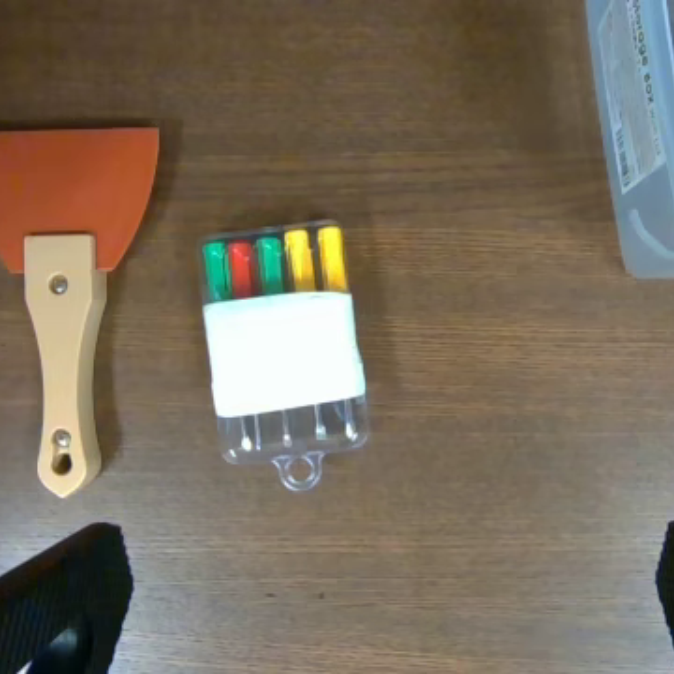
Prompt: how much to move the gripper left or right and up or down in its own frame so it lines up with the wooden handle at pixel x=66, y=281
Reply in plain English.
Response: Aligning the claw with the wooden handle at pixel x=66, y=281 in the tool frame takes 16.3 cm left and 3.4 cm down.

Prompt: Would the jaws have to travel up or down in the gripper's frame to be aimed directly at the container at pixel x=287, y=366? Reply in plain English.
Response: To aim directly at the container at pixel x=287, y=366, the end effector must shift, in its own frame, down.

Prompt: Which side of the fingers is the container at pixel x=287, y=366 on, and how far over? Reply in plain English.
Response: My estimate is 5.1 cm left.

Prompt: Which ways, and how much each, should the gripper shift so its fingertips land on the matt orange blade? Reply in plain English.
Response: It needs 16.8 cm left, 1.1 cm up and 23.1 cm forward.

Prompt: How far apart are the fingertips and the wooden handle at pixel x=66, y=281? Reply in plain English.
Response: My estimate: 26.6 cm.

